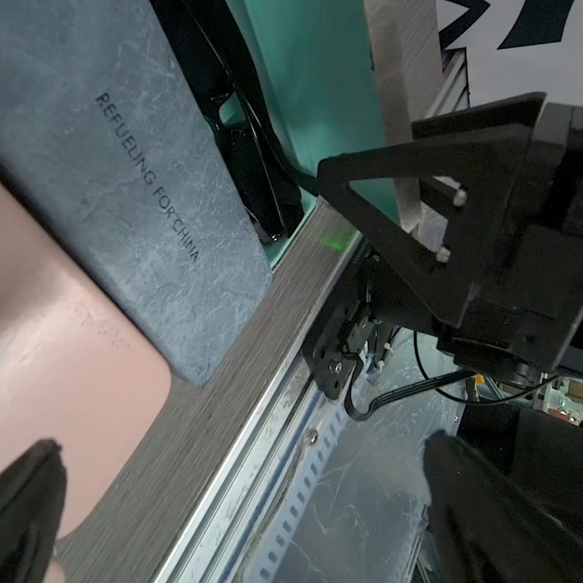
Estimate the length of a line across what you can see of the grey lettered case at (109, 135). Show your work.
True size ≈ 6.6 cm
Endpoints: (8, 186), (191, 95)
Size in the image = √((191 - 8)² + (186 - 95)²) = 204 px
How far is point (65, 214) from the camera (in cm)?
11.6
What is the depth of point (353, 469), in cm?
38.7
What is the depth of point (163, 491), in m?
0.21
